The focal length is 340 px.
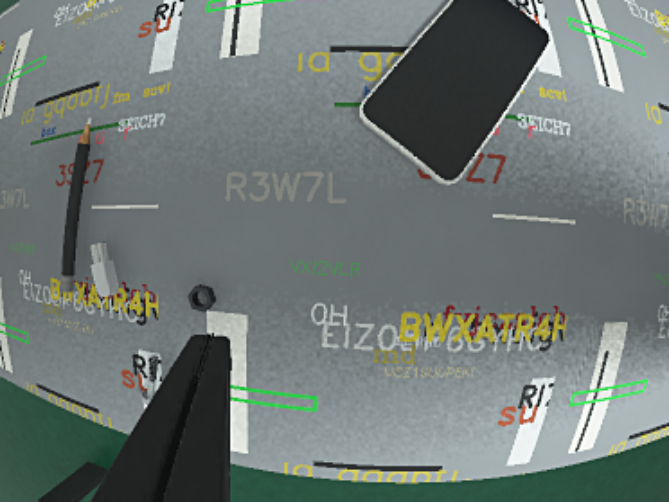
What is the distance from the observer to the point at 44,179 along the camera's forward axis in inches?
8.85

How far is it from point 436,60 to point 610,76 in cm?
16.5

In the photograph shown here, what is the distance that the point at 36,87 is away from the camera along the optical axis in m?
0.222

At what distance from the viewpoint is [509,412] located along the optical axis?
209mm

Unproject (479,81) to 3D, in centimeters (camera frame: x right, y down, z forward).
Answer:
(9.8, -10.9, 19.2)

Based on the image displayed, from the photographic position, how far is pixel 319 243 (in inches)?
8.34

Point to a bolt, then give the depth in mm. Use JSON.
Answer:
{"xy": [153, 380], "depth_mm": 216}

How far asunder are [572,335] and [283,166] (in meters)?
0.239

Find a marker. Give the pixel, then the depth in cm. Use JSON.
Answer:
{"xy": [74, 211], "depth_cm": 21.4}

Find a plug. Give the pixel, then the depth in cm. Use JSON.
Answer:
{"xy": [103, 270], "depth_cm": 20.9}

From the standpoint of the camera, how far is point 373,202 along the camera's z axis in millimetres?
209

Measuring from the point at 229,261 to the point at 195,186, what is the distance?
58mm

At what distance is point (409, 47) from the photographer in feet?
0.639

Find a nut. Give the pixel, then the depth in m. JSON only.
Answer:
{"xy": [195, 297], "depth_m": 0.215}

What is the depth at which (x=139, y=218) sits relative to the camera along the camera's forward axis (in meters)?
0.219

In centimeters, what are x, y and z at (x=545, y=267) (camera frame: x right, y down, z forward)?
(14.6, 1.1, 20.3)

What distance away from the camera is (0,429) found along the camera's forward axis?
4.057ft

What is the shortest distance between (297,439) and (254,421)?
0.112 feet

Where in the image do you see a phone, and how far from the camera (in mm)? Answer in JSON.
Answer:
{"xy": [455, 81], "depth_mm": 193}
